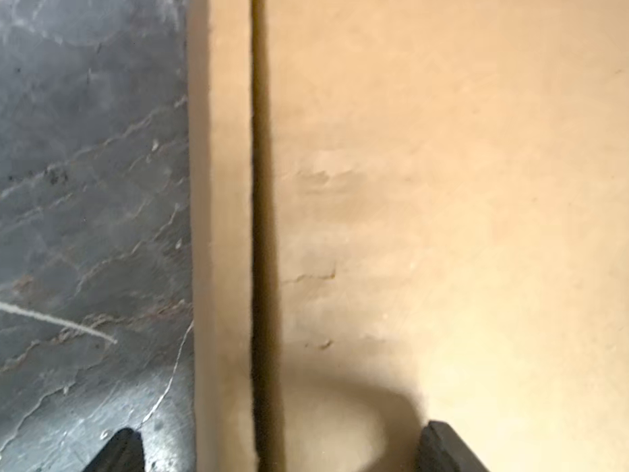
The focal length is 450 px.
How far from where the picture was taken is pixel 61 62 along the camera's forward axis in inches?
4.48

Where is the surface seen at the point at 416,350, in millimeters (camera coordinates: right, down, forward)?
(22, 23, 102)

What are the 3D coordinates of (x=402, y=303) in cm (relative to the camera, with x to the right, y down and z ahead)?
(1.8, 1.3, 10.1)

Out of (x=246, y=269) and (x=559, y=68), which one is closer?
(x=246, y=269)

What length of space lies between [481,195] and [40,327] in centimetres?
11.7

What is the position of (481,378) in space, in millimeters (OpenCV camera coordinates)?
(38, 30, 109)

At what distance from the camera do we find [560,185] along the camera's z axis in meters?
0.118

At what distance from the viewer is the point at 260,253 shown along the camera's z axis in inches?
3.56

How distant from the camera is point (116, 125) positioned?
0.121m

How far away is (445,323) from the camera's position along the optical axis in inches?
4.14

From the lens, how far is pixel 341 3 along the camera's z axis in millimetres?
92

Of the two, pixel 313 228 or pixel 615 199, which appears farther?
pixel 615 199

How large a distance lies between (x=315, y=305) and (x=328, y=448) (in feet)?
0.087

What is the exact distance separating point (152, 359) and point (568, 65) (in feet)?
0.442

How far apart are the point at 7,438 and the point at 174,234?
66 mm

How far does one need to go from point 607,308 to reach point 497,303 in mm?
36

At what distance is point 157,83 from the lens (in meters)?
0.124

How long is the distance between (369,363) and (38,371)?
0.290 ft

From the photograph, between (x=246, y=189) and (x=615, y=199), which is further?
(x=615, y=199)

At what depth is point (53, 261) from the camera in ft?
0.387

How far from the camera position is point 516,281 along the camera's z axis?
0.371 feet
